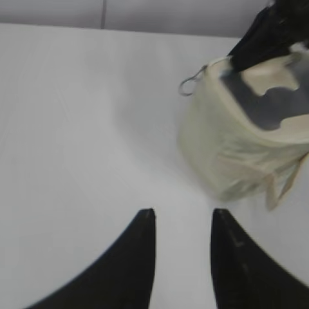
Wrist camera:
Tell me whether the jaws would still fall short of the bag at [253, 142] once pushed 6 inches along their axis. Yes
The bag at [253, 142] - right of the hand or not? Yes
